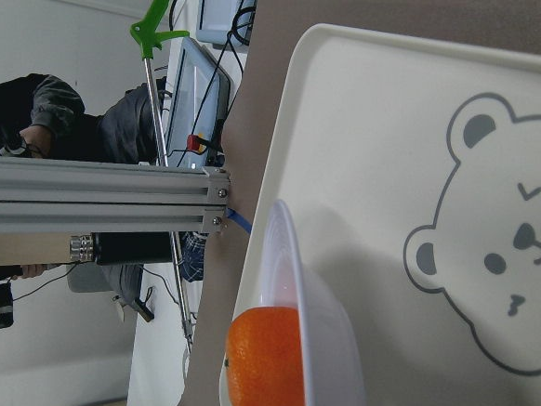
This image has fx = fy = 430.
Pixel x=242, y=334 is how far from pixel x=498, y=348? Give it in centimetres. 12
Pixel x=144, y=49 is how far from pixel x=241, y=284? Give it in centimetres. 66
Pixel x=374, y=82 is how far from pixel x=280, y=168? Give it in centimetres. 12
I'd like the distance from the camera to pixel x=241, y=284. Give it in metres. 0.40
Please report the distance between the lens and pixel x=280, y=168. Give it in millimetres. 361
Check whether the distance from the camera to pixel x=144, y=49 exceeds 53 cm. yes
